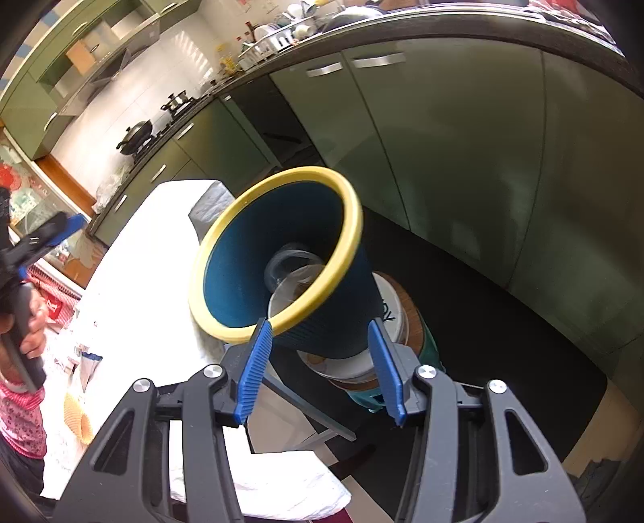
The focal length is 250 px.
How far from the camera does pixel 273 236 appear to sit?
389mm

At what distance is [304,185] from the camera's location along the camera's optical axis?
32.2 centimetres

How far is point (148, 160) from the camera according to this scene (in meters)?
1.221

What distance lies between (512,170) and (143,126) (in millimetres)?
1978

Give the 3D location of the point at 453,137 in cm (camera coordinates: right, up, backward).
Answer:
(25.8, 24.2, -37.8)

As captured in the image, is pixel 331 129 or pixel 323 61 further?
pixel 331 129

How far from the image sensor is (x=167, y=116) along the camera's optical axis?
1.449 meters

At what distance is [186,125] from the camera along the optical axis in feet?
4.120

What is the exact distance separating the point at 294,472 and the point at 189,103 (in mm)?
2020

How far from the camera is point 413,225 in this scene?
0.825m

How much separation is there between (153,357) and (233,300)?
16.1 centimetres

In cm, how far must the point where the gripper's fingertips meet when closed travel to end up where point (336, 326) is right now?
14.6

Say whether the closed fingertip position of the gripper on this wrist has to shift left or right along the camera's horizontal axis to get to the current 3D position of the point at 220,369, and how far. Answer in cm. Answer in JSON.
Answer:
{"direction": "left", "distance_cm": 3.5}

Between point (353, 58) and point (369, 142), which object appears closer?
point (353, 58)

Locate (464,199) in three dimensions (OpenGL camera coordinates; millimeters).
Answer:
(342, 152, -498)

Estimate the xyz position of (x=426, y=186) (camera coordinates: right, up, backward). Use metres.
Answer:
(0.283, 0.204, -0.587)

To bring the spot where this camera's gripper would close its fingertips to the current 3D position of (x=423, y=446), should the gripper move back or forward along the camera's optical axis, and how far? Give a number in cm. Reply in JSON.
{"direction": "back", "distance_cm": 8.3}

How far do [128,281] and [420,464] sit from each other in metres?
0.439

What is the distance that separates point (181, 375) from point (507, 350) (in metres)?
0.826

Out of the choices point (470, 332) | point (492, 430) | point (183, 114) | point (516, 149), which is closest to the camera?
point (492, 430)

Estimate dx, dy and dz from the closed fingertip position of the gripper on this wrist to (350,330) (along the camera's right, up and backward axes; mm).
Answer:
(38, -46, -171)

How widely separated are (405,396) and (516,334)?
80.4 cm

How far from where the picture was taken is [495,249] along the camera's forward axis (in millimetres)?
526

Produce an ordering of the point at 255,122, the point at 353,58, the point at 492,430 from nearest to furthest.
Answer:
the point at 492,430 < the point at 353,58 < the point at 255,122

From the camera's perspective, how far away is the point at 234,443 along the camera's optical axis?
0.198 metres

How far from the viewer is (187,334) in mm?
243

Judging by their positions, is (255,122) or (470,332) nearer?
(470,332)
